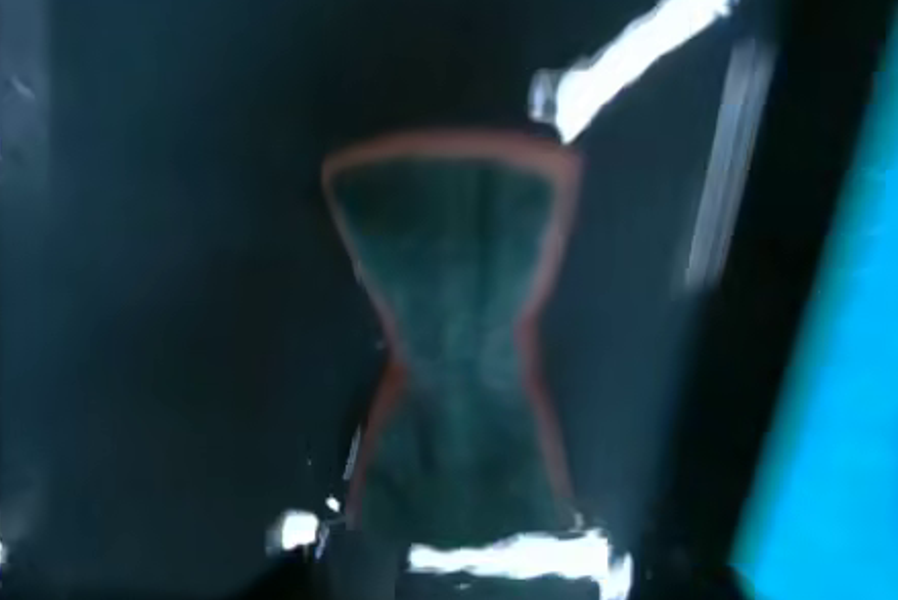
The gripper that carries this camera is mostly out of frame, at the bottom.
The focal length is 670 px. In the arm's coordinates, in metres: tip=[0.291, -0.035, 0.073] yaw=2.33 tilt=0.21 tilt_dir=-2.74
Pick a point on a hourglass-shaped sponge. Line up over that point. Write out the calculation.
Hourglass-shaped sponge: at (455, 322)
Spot straight below the gripper: (471, 410)
Offset right in the image ≈ -0.003 m
Offset up in the image ≈ 0.021 m
Image right, in the arm's axes = (cos(yaw), sin(yaw)) = (cos(2.33), sin(2.33)) = (-0.688, 0.725)
Image up, in the arm's axes = (-sin(yaw), cos(yaw)) = (-0.725, -0.688)
Move = offset right × image right + offset up × image up = -0.003 × (-0.688, 0.725) + 0.021 × (-0.725, -0.688) = (-0.013, -0.017) m
Goal = tip + move = (0.291, -0.035) + (-0.013, -0.017) = (0.278, -0.052) m
Length of the move = √((-0.013)² + (-0.017)²) = 0.021 m
Lined up before the move (within 0.02 m)? 0.021 ≥ 0.02, so no
